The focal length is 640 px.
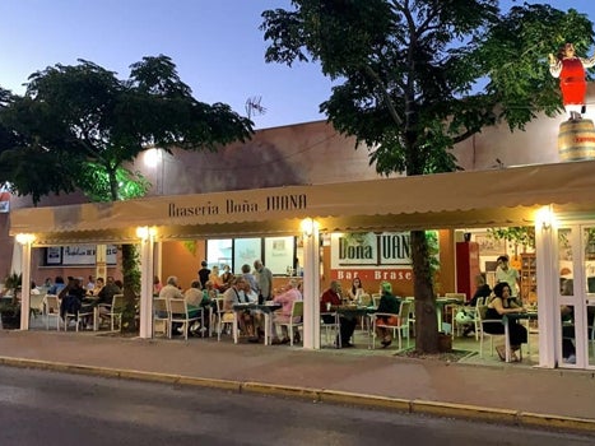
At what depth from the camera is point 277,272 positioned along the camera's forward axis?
2018 cm

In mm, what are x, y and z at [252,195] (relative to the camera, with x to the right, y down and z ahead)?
(-857, -529, 12482)

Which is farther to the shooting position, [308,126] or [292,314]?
[308,126]

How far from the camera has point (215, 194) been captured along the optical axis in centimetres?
1307

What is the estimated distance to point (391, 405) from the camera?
318 inches

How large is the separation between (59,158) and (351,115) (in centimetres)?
808

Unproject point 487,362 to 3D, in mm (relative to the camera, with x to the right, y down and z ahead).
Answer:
(3107, 2286, 10380)

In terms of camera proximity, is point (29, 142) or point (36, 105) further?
point (29, 142)

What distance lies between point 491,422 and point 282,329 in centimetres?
770

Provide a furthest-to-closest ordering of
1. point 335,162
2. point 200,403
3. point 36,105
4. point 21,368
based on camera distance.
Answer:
point 335,162
point 36,105
point 21,368
point 200,403

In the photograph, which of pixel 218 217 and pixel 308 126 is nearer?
pixel 218 217

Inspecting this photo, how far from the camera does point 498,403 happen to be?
7687 mm

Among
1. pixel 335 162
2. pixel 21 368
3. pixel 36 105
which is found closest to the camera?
pixel 21 368

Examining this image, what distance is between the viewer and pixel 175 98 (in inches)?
603

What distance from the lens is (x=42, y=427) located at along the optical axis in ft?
23.2

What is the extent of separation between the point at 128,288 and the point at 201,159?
721 cm

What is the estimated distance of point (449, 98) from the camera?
38.6ft

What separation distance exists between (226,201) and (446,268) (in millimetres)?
7122

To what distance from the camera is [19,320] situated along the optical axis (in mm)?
17506

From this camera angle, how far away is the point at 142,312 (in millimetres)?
14824

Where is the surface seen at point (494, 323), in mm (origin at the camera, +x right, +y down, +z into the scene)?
(3359, 1703, 10780)

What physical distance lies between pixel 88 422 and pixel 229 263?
14.0 metres

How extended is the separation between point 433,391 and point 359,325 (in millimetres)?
7505
